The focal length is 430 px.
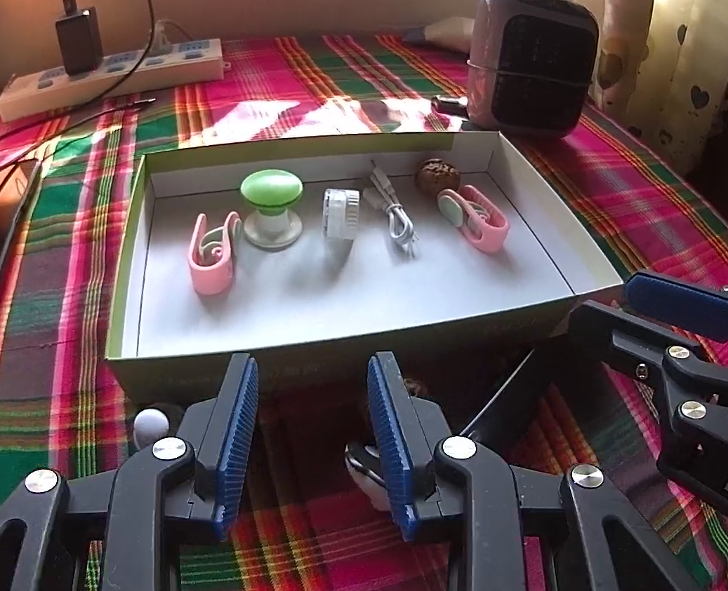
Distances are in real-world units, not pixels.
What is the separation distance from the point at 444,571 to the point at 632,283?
13.7 cm

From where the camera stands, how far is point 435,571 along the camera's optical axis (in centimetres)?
13.8

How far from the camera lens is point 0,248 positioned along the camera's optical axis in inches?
7.61

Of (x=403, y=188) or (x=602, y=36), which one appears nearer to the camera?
(x=403, y=188)

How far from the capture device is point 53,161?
0.27 m

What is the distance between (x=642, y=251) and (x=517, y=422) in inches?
8.13

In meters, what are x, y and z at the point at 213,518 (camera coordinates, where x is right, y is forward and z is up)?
(-0.025, 0.067, -0.041)

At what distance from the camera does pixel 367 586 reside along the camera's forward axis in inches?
5.22

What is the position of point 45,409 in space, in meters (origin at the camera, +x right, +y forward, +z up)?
(-0.141, 0.152, -0.056)

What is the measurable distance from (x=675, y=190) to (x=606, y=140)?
0.311 ft

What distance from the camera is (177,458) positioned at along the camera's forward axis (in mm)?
75

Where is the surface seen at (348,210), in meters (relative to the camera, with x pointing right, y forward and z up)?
(-0.008, 0.222, 0.044)

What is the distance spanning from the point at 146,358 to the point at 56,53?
20.67 inches

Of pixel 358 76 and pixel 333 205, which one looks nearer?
pixel 333 205

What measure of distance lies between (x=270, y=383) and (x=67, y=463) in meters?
0.10

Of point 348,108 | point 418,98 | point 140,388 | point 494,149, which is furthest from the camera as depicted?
point 418,98

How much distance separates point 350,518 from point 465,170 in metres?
0.24

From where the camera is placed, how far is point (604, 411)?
19.0cm

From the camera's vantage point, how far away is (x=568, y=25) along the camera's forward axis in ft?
0.89

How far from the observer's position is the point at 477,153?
0.29m

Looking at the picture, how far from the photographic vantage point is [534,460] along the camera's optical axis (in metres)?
0.17

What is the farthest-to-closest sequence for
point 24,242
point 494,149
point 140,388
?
point 494,149, point 24,242, point 140,388
